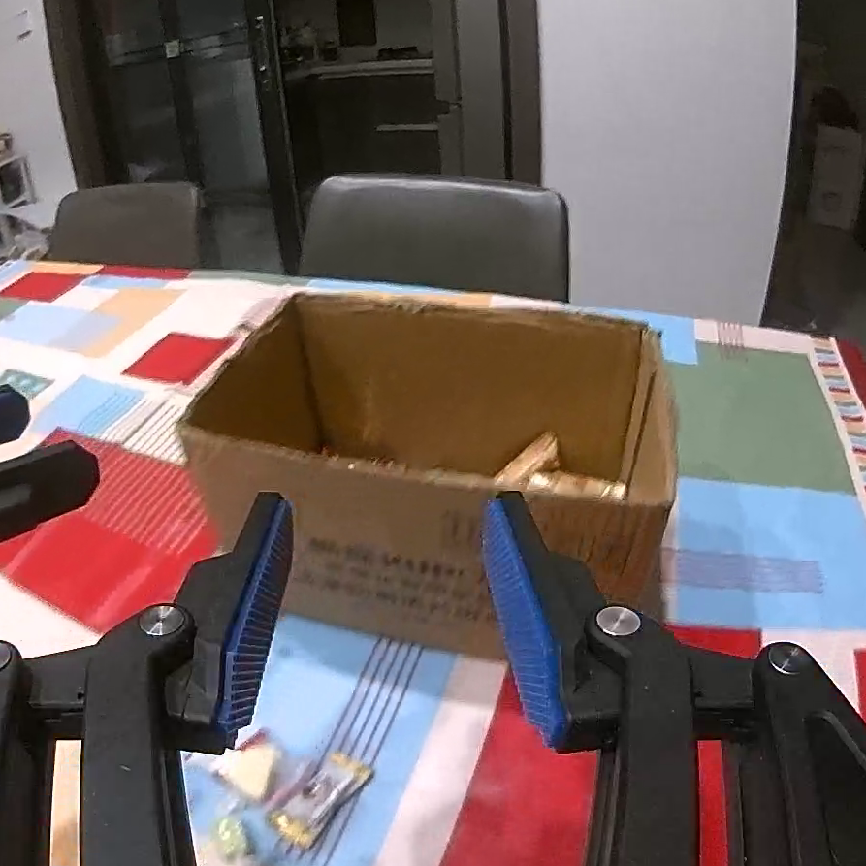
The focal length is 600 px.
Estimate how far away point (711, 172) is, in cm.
119.1
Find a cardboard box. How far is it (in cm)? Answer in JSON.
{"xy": [381, 411], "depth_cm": 41.9}
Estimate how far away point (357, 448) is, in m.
0.45
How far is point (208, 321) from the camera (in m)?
0.71
